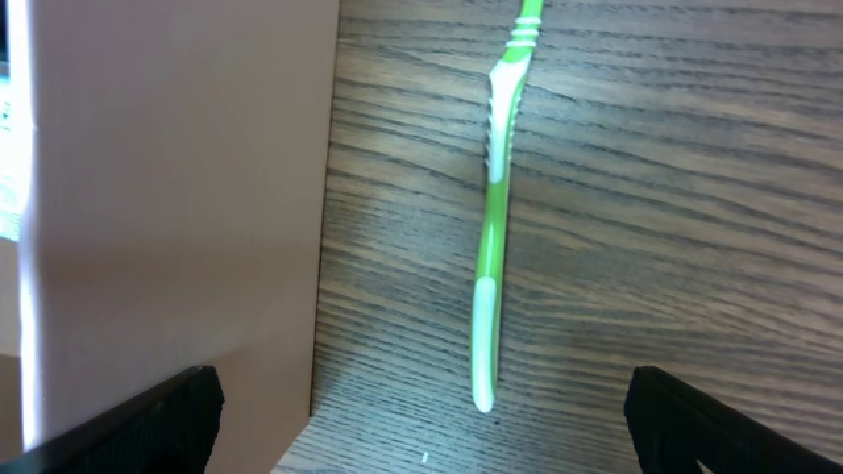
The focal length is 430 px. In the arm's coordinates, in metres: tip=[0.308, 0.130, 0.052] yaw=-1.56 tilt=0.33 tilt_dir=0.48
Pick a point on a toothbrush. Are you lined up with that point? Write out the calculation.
Toothbrush: at (507, 77)
Where the gripper would land: (444, 308)
Error right in the image ≈ 0.020 m
Error up in the image ≈ 0.079 m
Image right, in the arm's axes = (cos(yaw), sin(yaw)) = (cos(-1.56), sin(-1.56)) = (0.011, -1.000)
Image up, in the arm's axes = (-sin(yaw), cos(yaw)) = (1.000, 0.011)
Move = error right × image right + error up × image up = 0.020 × (0.011, -1.000) + 0.079 × (1.000, 0.011) = (0.079, -0.019) m
Target = tip + move = (0.308, 0.130) + (0.079, -0.019) = (0.387, 0.111) m
Length of the move = √(0.079² + (-0.019)²) = 0.081 m
Lined up (within 0.02 m)? 0.081 ≥ 0.02, so no
